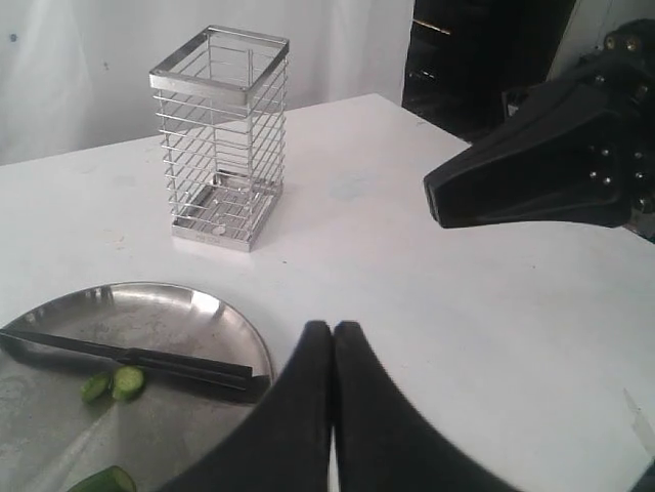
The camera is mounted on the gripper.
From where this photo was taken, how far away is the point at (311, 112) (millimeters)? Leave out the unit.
1045
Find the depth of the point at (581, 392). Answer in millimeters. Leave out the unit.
488
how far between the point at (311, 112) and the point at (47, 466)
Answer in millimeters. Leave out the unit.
804
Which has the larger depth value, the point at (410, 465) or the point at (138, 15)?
point at (138, 15)
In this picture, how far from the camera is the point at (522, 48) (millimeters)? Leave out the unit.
2439
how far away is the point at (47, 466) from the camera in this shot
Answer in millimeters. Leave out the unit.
375
